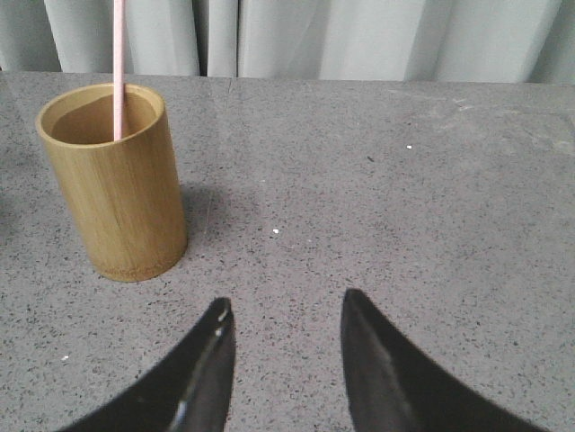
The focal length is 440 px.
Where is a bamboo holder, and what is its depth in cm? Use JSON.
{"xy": [119, 184], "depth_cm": 28.1}
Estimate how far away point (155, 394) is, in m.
0.070
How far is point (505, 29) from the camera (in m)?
0.597
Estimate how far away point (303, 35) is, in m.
0.610
